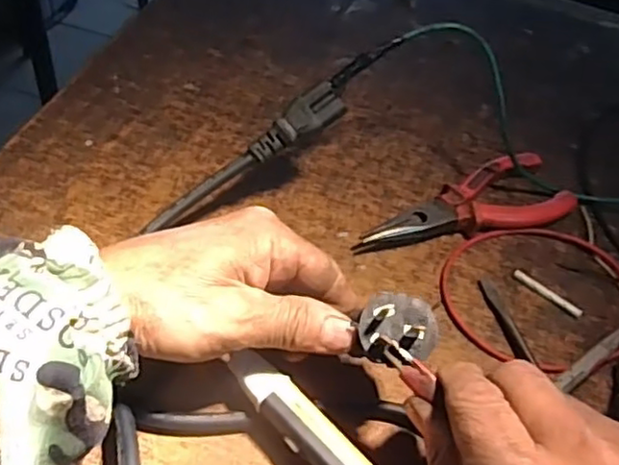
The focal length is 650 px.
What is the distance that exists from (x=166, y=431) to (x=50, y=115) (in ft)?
0.775

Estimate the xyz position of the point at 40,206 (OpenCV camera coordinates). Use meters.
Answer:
(-0.162, -0.016, 0.388)

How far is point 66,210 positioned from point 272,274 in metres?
0.160

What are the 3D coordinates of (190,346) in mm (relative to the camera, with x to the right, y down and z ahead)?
(-50, 48, 270)

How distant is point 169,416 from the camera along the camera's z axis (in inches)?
12.22

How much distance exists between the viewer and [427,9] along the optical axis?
0.552 meters

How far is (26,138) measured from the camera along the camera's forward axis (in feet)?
1.365

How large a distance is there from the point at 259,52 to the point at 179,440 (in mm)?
301

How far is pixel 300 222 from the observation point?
403 mm

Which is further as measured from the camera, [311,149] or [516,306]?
[311,149]

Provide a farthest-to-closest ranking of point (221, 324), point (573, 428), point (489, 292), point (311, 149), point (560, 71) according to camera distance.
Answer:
point (560, 71) > point (311, 149) > point (489, 292) > point (221, 324) > point (573, 428)

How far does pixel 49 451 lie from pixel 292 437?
0.106 metres

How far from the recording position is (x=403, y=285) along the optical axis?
386 millimetres

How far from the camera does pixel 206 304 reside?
10.66 inches

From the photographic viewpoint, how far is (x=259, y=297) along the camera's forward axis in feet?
0.940

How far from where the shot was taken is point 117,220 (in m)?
0.388

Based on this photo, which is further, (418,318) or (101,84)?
(101,84)

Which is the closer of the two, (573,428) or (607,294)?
(573,428)

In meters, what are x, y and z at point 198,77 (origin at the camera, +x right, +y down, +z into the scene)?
(-0.081, -0.113, 0.472)

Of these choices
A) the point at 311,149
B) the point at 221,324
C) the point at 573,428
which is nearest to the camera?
the point at 573,428

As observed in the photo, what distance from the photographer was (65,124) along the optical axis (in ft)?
1.407

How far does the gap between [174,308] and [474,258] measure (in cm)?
20.8

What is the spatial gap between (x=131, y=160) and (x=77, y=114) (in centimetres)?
5.6
